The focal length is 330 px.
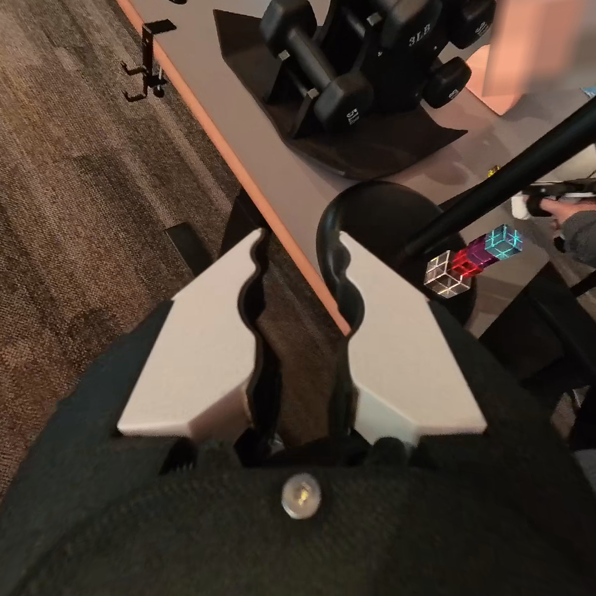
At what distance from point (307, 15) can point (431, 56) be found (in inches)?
7.99

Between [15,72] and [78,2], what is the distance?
0.491 m

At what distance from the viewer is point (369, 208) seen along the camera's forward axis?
1.423 feet

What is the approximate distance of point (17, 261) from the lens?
0.922m

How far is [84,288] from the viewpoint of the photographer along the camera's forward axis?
0.958 metres

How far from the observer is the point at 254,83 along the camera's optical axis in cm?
47.8

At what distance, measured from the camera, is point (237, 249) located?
0.384 ft

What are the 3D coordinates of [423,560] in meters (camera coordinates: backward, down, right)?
(-0.047, 0.034, 0.017)

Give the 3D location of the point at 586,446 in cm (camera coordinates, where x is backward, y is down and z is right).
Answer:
(-71.3, 30.6, 60.6)

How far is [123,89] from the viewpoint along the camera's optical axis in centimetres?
122.2

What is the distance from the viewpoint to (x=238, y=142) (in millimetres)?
438

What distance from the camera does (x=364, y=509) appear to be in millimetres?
52

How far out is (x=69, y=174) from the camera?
1047mm

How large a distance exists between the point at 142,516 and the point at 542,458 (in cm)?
6.6

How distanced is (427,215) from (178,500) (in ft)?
1.608

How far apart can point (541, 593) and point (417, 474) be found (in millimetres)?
18

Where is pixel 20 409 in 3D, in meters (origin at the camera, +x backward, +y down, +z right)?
(-0.828, 0.254, -0.648)

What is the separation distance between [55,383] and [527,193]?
110.1 centimetres
